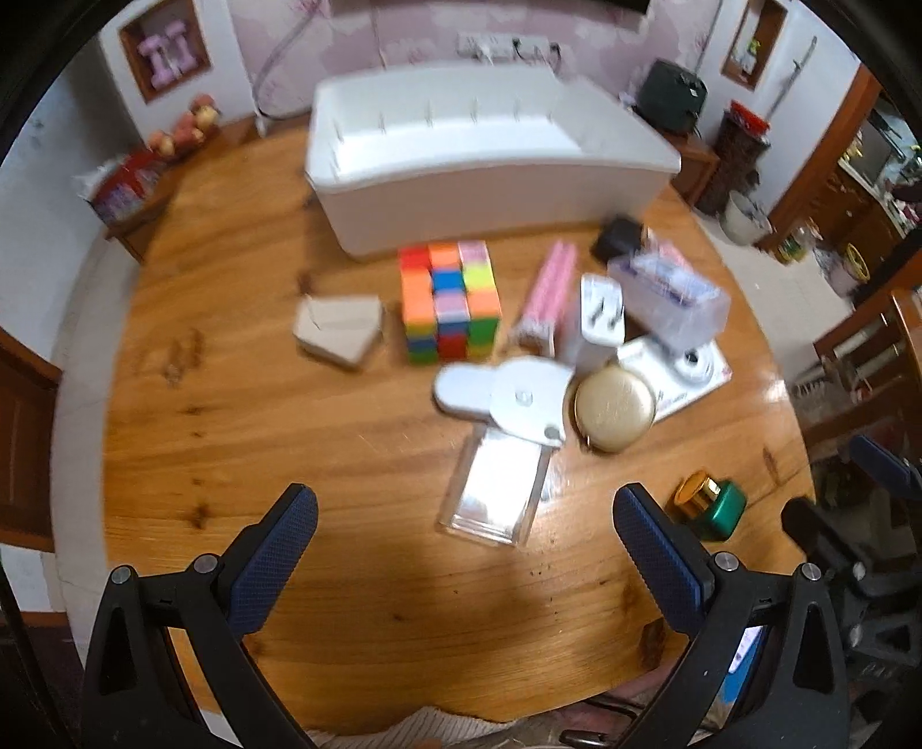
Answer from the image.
Measured from the camera, the white rectangular plastic bin near (453, 149) is 32.9 cm away.
Measured from the camera, the multicoloured puzzle cube is 18.6 cm away.
The maximum extent of the multicoloured puzzle cube is roughly 7.3 cm.
For the multicoloured puzzle cube, the width is 5.2 cm.
Measured in 3D, the distance from the multicoloured puzzle cube near (453, 316) to the white rectangular plastic bin near (453, 149) is 26.5 cm.
